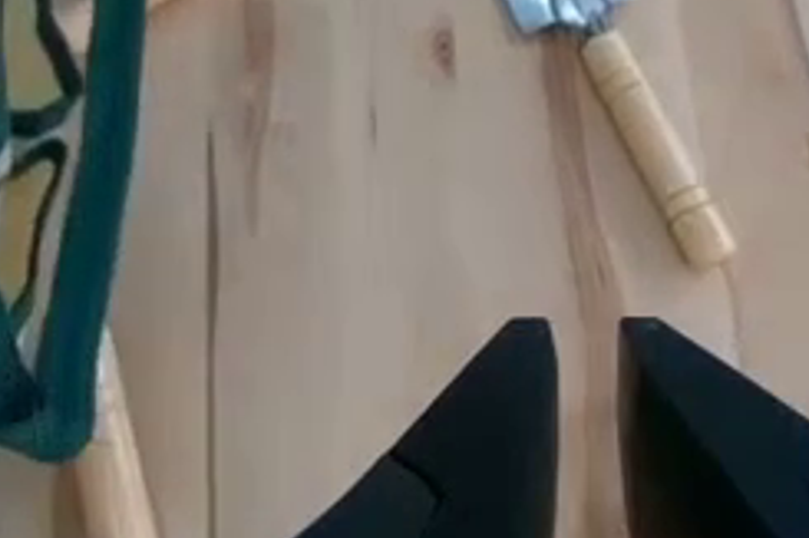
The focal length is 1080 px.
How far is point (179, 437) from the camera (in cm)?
32.5
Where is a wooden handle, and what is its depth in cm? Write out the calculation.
Position in the image: (665, 166)
Opposite edges: (598, 35), (717, 263)
Span in the image = sqrt((717 - 598)^2 + (263 - 35)^2) = 257 px
True span: about 9.3 cm
Depth = focal length * true span / span in the image = 1080 * 9.3 / 257 = 39.1 cm
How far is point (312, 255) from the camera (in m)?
0.355
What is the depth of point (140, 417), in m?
0.325
